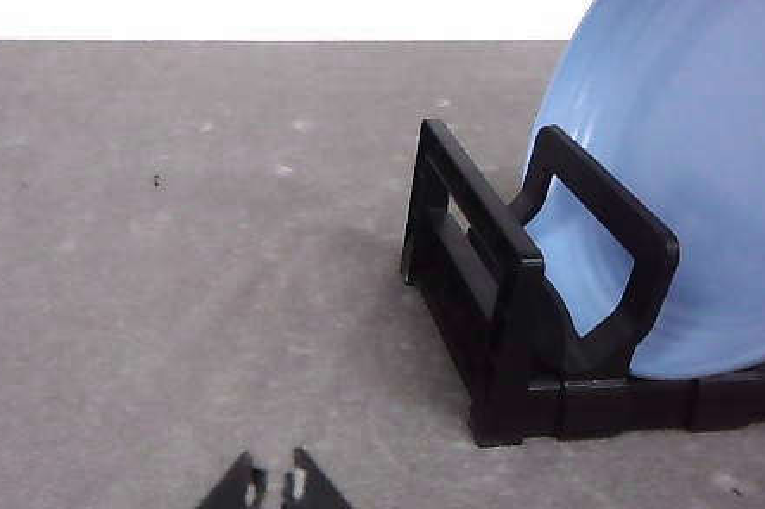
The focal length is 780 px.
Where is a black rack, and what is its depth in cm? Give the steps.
Pixel: (539, 378)
Edges: (591, 157), (610, 434)
Size in the image = √((610 - 591)² + (434 - 157)²) = 278 px
True size ≈ 10.6 cm
Distance = focal length · true size / size in the image = 780 · 10.6 / 278 = 29.7 cm
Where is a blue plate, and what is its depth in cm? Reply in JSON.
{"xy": [677, 80], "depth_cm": 33.6}
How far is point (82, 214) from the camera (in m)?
0.43
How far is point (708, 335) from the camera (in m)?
0.28
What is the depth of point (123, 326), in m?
0.34
